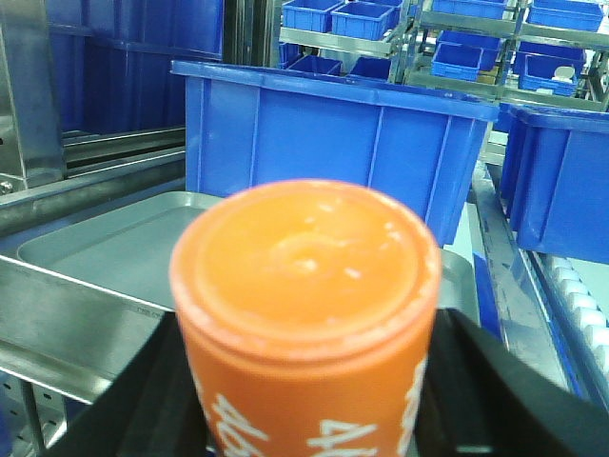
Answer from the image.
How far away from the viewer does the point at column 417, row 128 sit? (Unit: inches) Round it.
19 inches
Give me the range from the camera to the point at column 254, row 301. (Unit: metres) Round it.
0.08 metres
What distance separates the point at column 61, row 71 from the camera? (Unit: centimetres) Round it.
77 centimetres
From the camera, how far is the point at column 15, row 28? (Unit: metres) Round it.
0.42 metres
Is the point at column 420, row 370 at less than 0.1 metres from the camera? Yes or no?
yes
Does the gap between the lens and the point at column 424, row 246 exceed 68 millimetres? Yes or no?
yes
